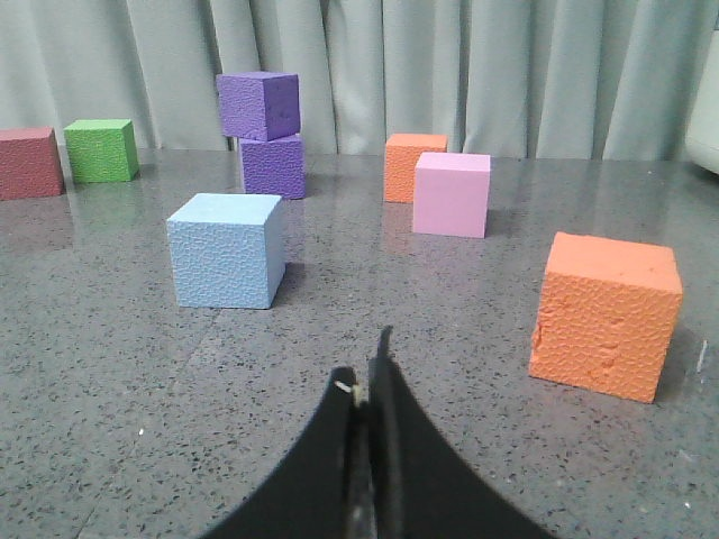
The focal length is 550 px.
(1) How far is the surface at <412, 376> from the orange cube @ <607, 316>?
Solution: Best guess: 0.10 meters.
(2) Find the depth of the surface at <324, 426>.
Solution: Somewhere near 0.09 meters.
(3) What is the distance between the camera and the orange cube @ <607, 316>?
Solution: Estimated at 0.25 meters.
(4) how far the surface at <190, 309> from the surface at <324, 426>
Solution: Roughly 0.28 meters in a straight line.
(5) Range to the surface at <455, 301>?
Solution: Somewhere near 0.35 meters.
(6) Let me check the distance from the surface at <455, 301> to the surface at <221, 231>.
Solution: That's roughly 0.15 meters.
